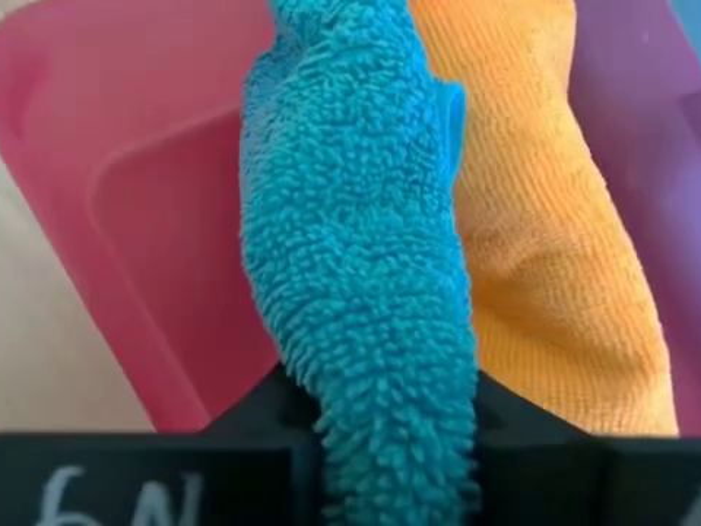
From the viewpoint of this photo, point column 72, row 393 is 13.6 cm away.
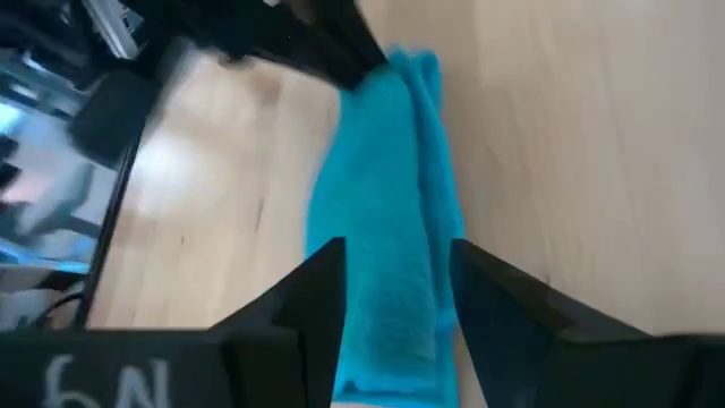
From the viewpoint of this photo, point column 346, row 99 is 17.0 cm away.
